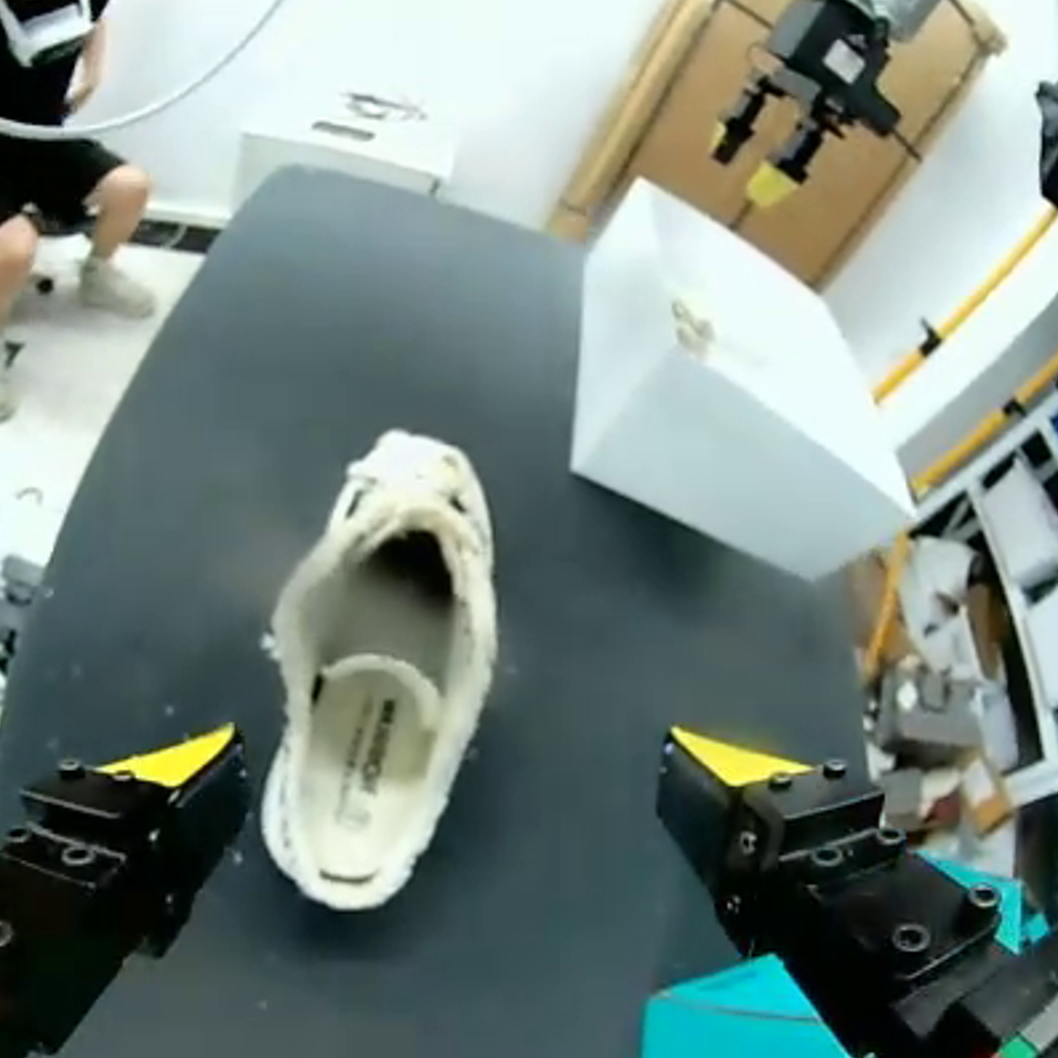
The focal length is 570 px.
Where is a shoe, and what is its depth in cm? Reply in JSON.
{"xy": [385, 510], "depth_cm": 26.5}
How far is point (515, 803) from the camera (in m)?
0.297
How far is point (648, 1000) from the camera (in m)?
0.250
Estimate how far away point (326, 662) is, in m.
0.271
